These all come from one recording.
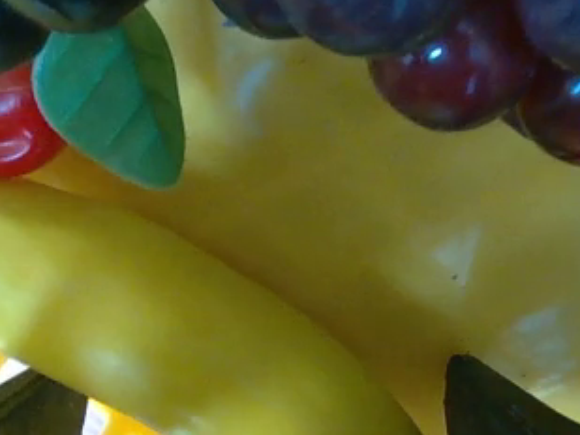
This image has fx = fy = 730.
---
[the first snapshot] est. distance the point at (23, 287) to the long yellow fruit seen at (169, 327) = 1 inch
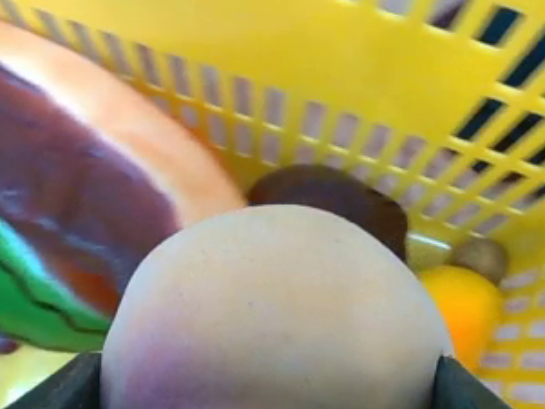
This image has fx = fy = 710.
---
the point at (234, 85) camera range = 12 inches
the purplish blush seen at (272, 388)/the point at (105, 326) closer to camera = The purplish blush seen at (272, 388)
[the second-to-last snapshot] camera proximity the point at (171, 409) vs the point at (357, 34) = The point at (357, 34)
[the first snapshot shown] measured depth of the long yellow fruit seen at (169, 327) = 4 inches
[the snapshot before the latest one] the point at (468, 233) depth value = 5 inches
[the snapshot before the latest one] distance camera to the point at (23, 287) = 4 inches
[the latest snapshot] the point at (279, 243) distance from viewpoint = 5 inches
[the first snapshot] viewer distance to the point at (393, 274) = 5 inches
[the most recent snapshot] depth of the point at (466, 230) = 14 inches
